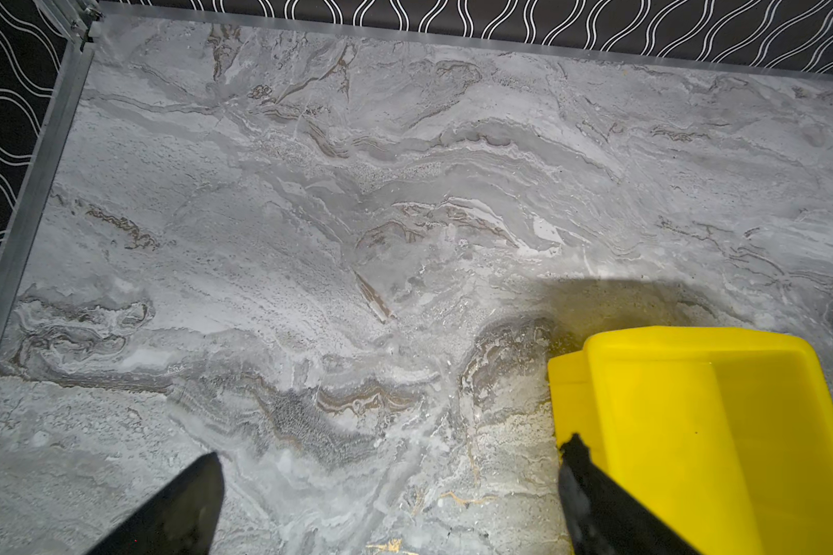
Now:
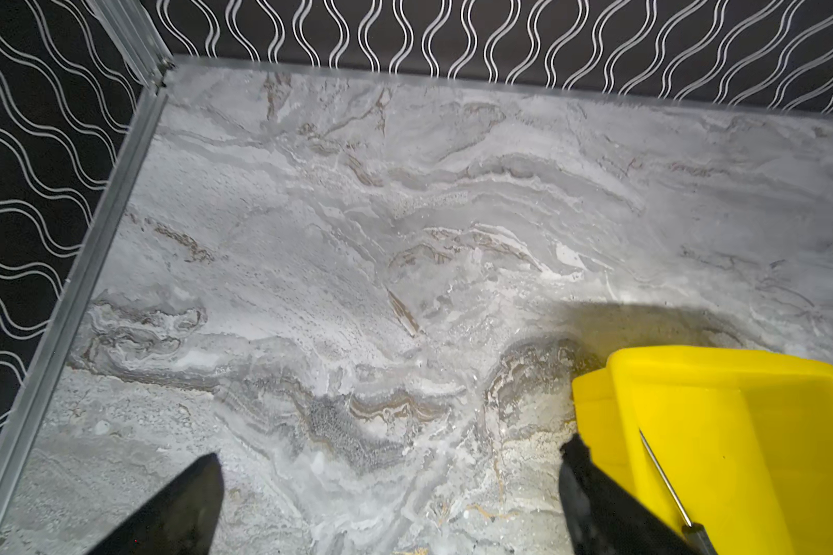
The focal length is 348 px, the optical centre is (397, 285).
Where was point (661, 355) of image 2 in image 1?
[638, 338]
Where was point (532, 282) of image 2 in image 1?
[508, 260]
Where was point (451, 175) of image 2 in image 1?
[422, 143]
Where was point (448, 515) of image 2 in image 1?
[421, 505]
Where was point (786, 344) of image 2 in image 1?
[756, 314]
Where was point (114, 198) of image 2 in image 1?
[40, 175]
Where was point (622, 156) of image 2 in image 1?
[603, 120]
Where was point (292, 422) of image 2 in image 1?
[255, 420]
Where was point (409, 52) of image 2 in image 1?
[374, 2]
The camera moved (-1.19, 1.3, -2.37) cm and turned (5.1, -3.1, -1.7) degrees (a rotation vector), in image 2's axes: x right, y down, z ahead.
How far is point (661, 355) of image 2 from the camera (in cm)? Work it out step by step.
Match in image 1: (638, 338)
Lens distortion: small
Corrected for the turn = (638, 338) rotated by (-5.1, 3.1, 1.7) degrees = (670, 381)
Parallax in y = 381 - 355 = 26 px
Pixels from centre = 381 - 285 = 96 px
Depth = (focal length * move down - pixels from centre * move ahead) / parallax = (348 * 1.3 - 96 * (-2.37)) / 26 = (452.4 - (-227.52)) / 26 = 679.92 / 26 = 26.2 cm
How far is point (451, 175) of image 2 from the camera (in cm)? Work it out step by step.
Match in image 1: (422, 143)
Lens distortion: small, but non-square pixels can throw off triangulation
Depth ≈ 40.1 cm
